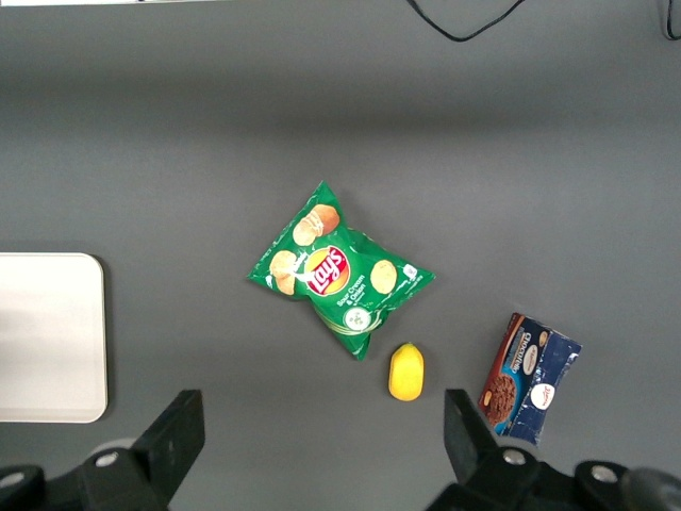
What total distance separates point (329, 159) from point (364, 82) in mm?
114

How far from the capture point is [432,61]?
1.884 feet

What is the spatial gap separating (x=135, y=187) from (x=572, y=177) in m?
0.604

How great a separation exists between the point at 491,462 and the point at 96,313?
624 mm

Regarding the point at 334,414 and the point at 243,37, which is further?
the point at 334,414

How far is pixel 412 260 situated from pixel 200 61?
395 mm

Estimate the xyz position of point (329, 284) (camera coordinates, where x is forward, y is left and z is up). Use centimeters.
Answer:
(55.0, 2.3, -4.2)

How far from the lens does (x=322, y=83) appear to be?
575 mm

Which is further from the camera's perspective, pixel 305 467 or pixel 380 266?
pixel 305 467

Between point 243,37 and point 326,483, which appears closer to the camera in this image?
point 243,37

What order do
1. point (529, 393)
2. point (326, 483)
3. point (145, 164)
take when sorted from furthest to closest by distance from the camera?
1. point (326, 483)
2. point (145, 164)
3. point (529, 393)

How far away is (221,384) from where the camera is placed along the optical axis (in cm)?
60.8

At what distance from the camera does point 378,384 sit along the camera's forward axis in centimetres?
61.4

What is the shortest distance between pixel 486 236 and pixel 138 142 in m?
0.496

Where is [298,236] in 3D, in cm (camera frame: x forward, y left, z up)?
(55.3, 6.3, 2.0)

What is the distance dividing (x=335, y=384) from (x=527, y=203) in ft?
1.226

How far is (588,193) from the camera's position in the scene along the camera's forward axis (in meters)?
0.593

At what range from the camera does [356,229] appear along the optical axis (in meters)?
0.590

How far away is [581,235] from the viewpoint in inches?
23.50

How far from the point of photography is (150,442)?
111 mm

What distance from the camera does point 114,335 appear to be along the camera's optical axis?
0.600m

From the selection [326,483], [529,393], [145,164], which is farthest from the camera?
[326,483]

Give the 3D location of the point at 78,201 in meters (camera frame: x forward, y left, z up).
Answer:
(0.582, 0.368, 0.069)
